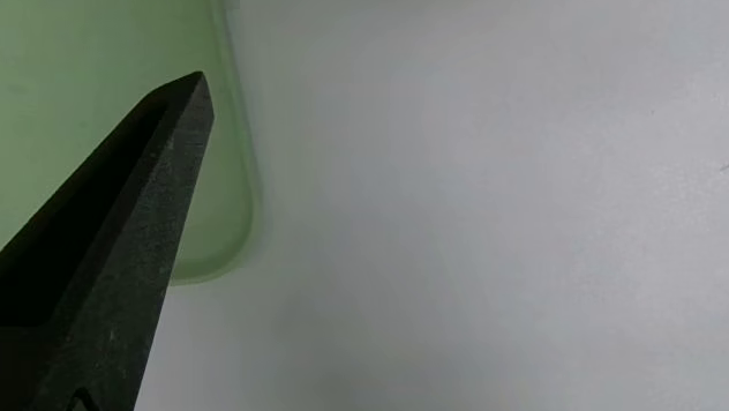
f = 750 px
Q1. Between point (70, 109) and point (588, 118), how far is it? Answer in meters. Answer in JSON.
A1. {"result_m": 0.219}

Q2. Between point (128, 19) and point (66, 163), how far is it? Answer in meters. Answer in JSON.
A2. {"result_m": 0.071}

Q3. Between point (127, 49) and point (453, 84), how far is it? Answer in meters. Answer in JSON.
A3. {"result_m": 0.138}

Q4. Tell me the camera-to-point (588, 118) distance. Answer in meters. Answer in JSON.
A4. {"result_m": 0.294}

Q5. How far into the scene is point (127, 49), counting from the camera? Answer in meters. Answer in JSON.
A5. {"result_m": 0.318}

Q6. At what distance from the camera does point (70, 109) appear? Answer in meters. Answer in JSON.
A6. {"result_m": 0.330}

